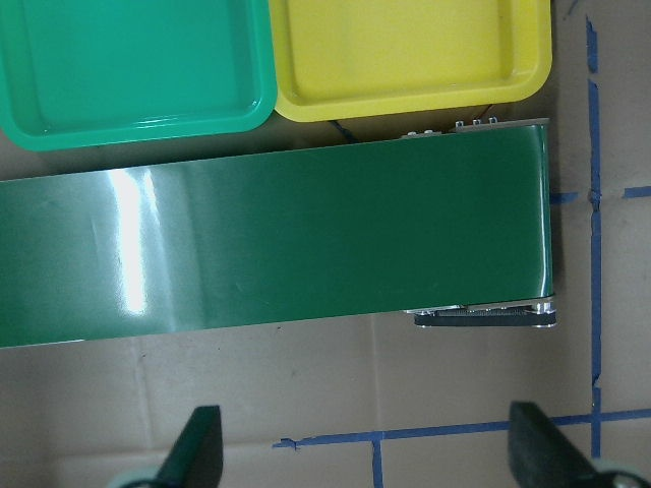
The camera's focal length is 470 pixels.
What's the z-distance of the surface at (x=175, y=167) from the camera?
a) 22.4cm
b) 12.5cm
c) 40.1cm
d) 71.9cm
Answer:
c
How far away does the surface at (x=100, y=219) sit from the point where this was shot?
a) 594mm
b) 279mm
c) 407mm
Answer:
c
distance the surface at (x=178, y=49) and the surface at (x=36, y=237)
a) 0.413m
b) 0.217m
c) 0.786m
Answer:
b
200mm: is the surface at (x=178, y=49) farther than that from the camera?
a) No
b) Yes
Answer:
b
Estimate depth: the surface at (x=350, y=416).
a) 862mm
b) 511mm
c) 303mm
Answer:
b
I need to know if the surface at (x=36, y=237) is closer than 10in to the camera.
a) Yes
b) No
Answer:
b
